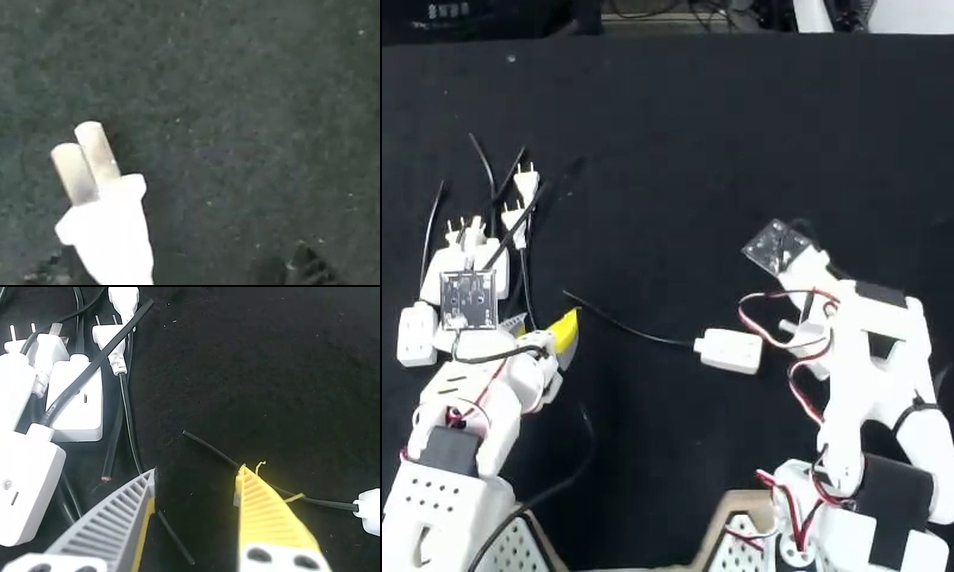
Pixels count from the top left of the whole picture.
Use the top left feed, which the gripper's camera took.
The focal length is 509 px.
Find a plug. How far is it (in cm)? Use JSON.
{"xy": [110, 237], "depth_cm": 10.7}
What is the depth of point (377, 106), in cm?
12.4
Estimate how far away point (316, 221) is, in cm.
13.3
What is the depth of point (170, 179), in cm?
12.2
